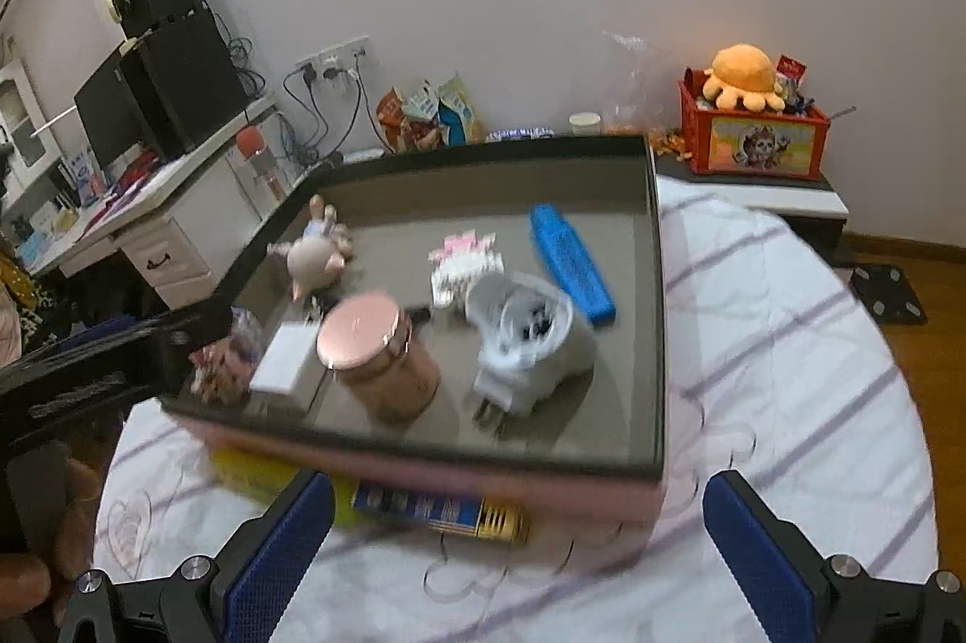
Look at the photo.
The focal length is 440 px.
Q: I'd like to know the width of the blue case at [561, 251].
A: About 2.7 centimetres.
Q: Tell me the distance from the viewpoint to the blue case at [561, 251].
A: About 26.4 centimetres.
